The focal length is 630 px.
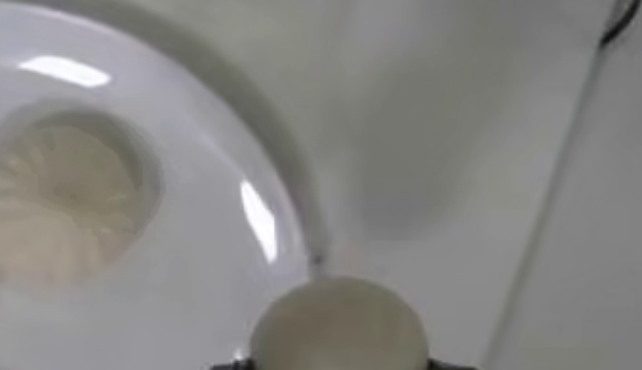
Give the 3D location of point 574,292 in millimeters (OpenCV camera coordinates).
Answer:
(192, 82, 469)

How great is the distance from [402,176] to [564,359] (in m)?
0.20

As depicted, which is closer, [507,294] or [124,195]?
[124,195]

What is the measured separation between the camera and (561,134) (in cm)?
46.2

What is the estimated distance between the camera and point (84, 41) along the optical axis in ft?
1.03

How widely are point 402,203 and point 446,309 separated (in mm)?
81

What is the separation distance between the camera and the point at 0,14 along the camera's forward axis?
29.7cm

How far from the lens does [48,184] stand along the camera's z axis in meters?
0.31

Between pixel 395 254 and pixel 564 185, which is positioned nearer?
pixel 395 254

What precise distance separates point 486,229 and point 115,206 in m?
0.25

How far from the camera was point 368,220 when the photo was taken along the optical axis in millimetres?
401

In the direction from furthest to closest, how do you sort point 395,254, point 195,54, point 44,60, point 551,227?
point 551,227 → point 395,254 → point 195,54 → point 44,60

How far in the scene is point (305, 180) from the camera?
0.39 meters

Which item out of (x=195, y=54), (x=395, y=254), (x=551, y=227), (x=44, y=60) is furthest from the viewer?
(x=551, y=227)

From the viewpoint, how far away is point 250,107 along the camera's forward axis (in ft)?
1.22

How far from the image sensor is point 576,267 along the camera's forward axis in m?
0.47

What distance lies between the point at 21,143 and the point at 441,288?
0.896ft

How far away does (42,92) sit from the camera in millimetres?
316

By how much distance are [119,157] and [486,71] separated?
0.25m

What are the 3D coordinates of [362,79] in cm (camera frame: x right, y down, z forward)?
(2.6, -6.6, 40.0)

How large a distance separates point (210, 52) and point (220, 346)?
0.17m

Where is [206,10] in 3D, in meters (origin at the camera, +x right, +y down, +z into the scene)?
(-0.065, -0.098, 0.361)

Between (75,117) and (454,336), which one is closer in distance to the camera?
(75,117)
